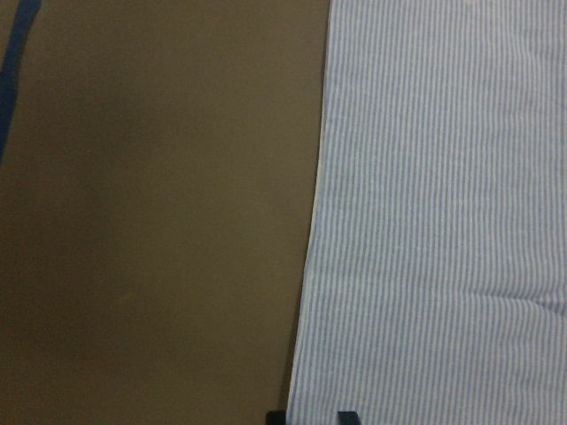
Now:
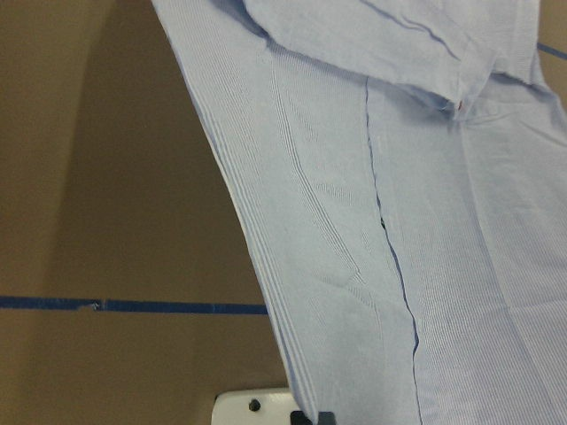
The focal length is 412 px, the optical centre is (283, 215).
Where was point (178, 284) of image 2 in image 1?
out of view
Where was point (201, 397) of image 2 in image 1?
out of view
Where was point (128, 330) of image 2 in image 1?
out of view
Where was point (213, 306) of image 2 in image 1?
out of view
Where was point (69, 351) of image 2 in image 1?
out of view
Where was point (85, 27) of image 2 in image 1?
out of view
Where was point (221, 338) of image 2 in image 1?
out of view
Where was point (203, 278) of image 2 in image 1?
out of view
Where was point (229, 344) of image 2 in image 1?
out of view
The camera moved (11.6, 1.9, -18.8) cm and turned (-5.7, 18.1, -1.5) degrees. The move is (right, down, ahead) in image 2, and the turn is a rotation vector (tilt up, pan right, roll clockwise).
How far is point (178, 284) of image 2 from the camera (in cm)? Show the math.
Same point in image 1: out of view, so can't triangulate
Depth by eye: about 36.9 cm
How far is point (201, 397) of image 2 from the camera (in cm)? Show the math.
Same point in image 1: out of view, so can't triangulate
Depth by eye: about 35.4 cm
